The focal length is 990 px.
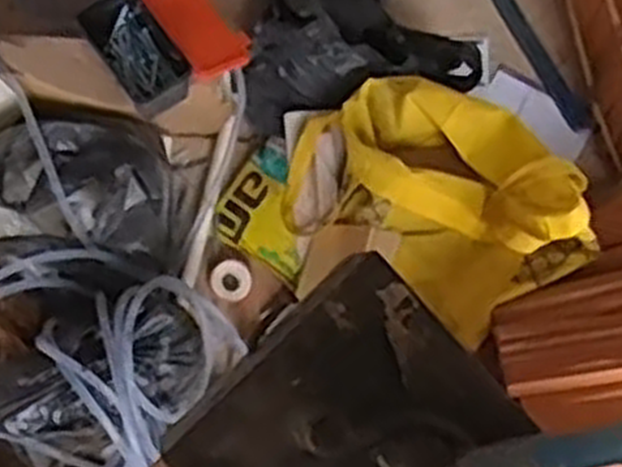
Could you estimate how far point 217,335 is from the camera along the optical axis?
3.830 feet

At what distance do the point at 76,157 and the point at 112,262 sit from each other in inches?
5.00

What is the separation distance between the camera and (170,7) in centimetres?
116.6

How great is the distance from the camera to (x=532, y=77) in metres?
1.357

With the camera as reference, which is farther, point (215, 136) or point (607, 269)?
point (215, 136)

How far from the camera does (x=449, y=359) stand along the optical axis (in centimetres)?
31.3

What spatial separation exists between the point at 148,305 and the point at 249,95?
33.7 centimetres

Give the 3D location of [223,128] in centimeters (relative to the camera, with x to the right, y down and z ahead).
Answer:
(-11.1, -13.3, 126.1)

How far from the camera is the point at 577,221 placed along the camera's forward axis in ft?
3.516

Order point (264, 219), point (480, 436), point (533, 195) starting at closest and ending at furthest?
point (480, 436), point (533, 195), point (264, 219)

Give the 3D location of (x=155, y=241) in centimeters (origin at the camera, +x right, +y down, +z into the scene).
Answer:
(-17.9, 1.0, 113.4)

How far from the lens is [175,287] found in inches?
45.14

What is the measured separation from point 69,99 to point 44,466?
1.390 feet

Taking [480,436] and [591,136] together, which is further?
[591,136]

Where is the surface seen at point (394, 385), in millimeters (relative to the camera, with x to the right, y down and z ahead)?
(26, 47, 308)

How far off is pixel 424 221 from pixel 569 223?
6.78 inches

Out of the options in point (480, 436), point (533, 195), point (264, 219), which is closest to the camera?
point (480, 436)

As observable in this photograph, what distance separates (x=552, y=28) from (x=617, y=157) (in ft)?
0.668

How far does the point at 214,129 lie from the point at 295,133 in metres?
0.116

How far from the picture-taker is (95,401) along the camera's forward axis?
1.010 meters

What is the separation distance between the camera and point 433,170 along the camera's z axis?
1.200m

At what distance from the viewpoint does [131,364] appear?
1017mm
